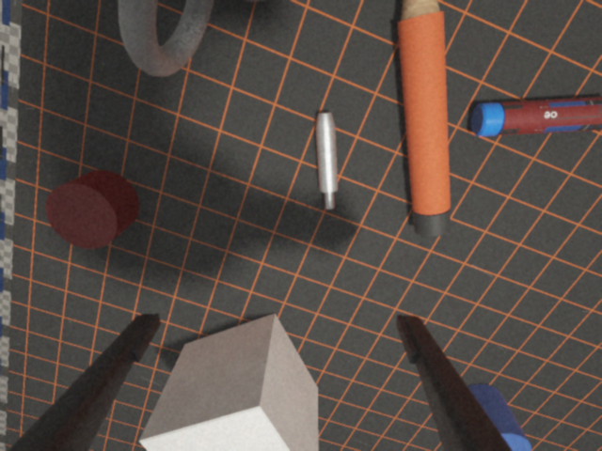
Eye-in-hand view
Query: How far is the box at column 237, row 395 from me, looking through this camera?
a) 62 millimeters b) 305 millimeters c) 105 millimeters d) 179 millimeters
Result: d
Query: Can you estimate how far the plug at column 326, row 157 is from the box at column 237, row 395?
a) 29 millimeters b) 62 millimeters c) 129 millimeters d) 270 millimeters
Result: c
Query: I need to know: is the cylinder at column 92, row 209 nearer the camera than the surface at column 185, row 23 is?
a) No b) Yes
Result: a
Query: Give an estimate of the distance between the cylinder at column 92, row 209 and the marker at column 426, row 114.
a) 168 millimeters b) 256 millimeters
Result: a
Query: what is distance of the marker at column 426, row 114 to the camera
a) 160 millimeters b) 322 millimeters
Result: a
